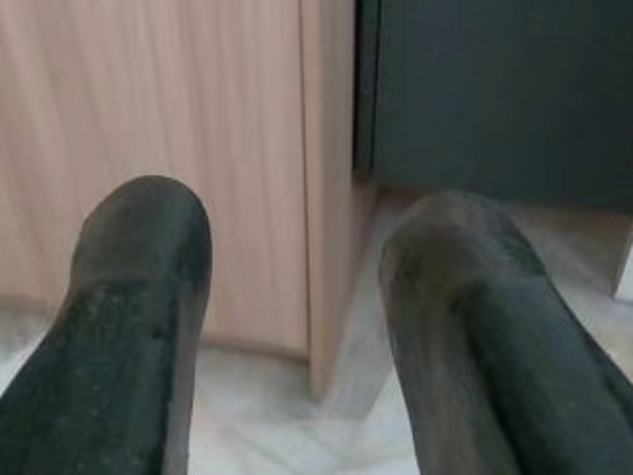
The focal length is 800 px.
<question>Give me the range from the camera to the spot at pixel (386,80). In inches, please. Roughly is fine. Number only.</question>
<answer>35</answer>
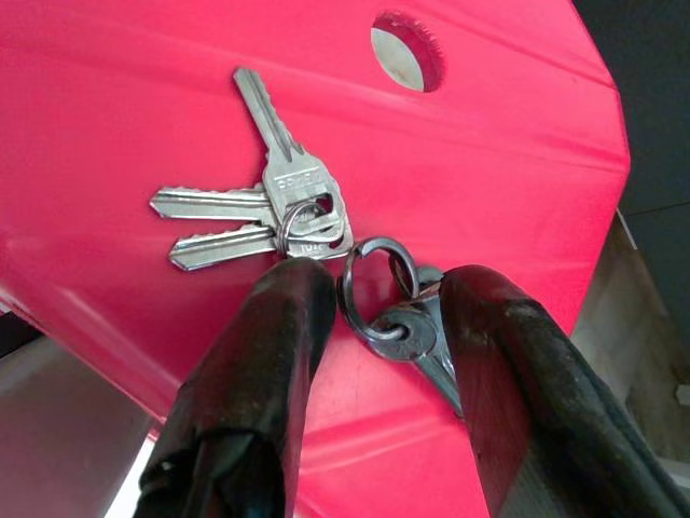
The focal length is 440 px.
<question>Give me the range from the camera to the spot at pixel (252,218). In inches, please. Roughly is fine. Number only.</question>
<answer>4</answer>
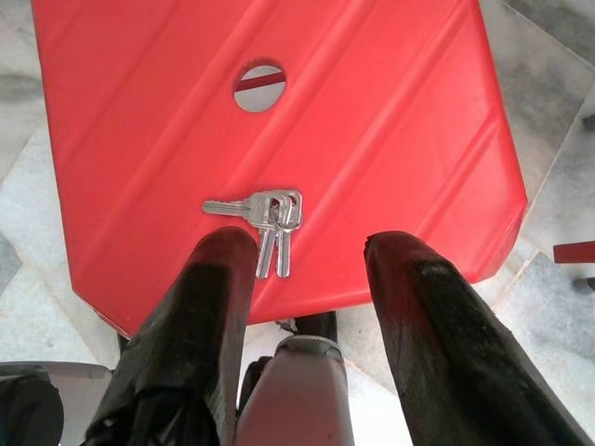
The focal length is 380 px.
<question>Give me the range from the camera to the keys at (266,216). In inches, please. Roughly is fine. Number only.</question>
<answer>8</answer>
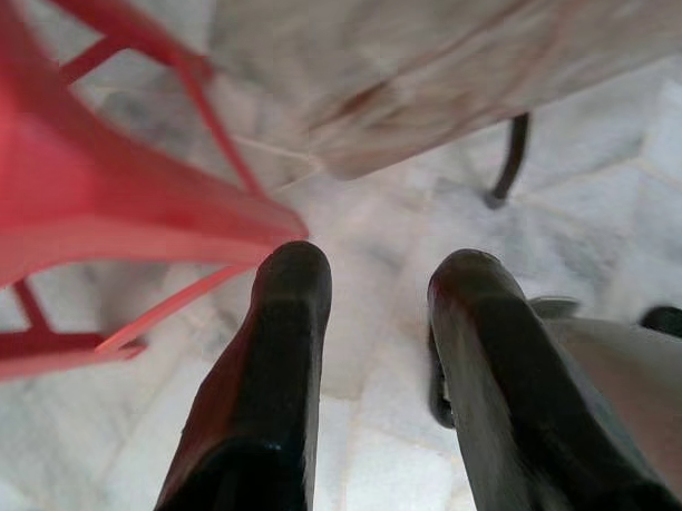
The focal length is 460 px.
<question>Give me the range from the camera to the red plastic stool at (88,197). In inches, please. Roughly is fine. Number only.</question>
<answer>10</answer>
